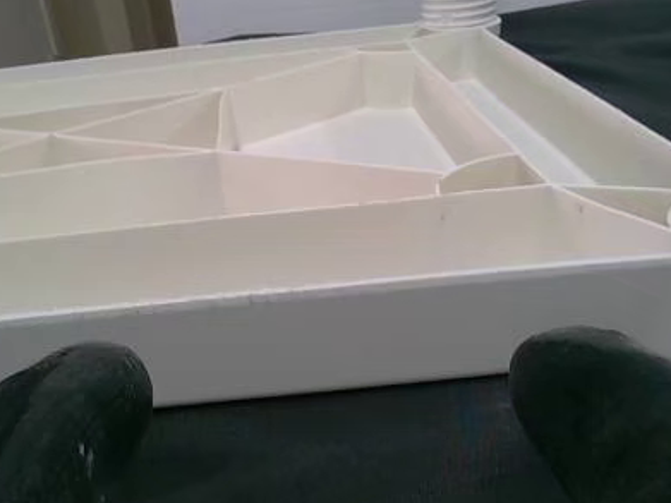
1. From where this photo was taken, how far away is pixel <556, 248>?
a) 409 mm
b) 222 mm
b) 222 mm
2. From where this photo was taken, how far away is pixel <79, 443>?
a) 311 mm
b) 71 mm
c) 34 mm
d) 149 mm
b) 71 mm
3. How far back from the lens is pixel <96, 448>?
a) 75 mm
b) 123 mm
a) 75 mm
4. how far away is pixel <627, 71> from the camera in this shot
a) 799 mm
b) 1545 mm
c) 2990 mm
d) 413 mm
d) 413 mm
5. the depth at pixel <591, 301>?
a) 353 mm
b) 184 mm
b) 184 mm
